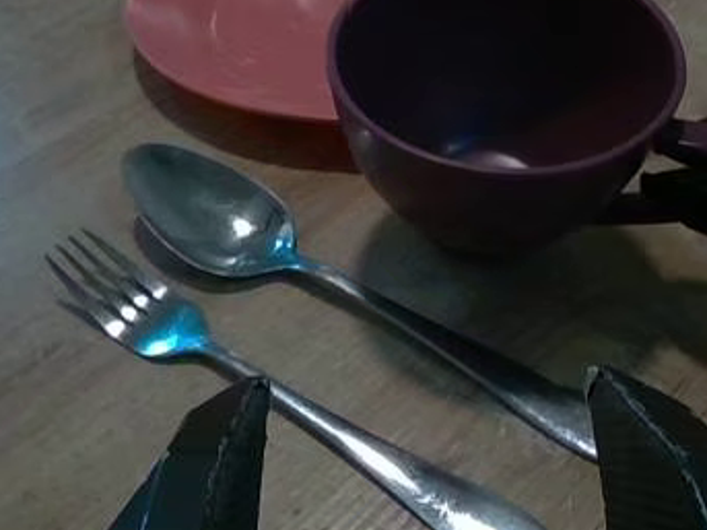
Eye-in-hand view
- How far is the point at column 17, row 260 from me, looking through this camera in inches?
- Close to 11.8 inches.
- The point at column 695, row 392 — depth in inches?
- Somewhere near 10.0 inches.
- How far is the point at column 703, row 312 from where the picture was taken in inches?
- 10.8 inches.
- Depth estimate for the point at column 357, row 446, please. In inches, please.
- Depth: 9.5 inches.
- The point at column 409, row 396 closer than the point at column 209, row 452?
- Nope
